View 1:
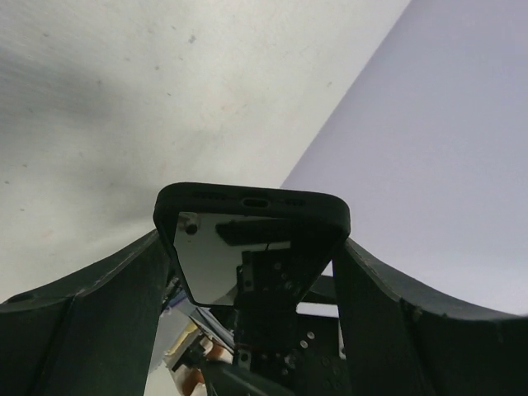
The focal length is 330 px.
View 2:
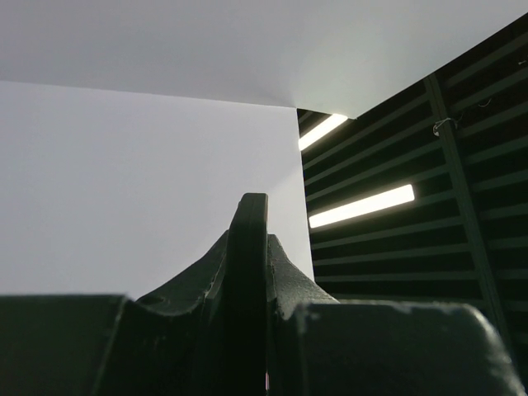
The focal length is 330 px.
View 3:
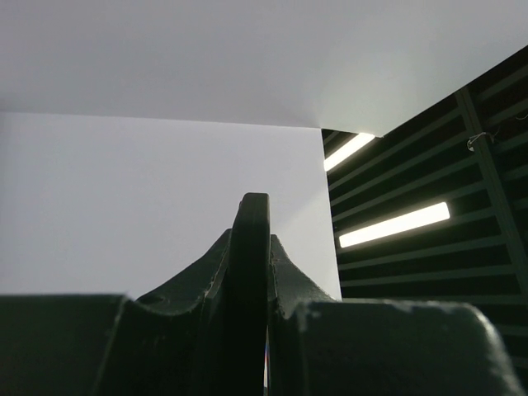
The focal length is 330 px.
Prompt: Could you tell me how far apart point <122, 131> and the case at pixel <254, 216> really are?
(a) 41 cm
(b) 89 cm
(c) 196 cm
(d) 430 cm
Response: (b) 89 cm

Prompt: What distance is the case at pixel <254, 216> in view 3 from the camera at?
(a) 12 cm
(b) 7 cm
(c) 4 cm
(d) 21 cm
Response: (a) 12 cm

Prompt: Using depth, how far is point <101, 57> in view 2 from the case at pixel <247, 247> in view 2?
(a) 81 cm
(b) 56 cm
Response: (a) 81 cm

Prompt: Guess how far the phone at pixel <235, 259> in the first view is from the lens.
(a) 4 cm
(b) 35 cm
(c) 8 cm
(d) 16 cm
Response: (d) 16 cm

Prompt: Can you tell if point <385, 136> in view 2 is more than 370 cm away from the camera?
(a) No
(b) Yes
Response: (a) No

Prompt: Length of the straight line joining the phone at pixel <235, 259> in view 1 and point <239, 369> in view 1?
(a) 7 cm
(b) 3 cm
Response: (a) 7 cm

